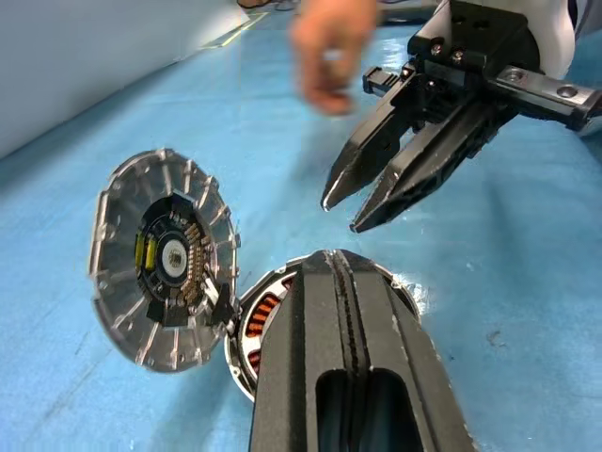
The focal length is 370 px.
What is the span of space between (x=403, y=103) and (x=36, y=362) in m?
0.263

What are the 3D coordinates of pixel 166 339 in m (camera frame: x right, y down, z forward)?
(-0.050, 0.041, 0.137)

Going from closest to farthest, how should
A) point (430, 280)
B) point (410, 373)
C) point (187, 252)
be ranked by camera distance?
point (410, 373)
point (187, 252)
point (430, 280)

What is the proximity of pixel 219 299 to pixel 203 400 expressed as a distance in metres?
0.058

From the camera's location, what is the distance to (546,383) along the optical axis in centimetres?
17.2

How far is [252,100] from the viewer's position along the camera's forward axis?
51.9cm

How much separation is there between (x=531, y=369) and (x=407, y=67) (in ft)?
0.519

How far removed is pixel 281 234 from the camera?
29.0 cm

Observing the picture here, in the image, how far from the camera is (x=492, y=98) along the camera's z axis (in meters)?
0.154

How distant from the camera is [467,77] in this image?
15.3 cm

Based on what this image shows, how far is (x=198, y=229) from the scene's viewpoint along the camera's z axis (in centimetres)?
17.3

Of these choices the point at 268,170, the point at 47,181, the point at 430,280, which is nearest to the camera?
the point at 430,280

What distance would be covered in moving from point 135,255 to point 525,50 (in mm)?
172

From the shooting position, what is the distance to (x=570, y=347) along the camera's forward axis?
7.24 inches

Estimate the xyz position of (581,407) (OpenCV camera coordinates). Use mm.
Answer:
(124, 79, 162)

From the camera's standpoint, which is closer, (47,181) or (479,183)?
(479,183)

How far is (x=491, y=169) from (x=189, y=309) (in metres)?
0.269

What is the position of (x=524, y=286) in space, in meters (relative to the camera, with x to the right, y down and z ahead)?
(0.131, 0.035, 0.216)

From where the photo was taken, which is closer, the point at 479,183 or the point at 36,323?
the point at 36,323

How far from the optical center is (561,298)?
0.675 ft

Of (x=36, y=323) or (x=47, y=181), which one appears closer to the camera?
(x=36, y=323)

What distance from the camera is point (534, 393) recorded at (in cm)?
17.0

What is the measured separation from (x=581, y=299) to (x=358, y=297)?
194 millimetres
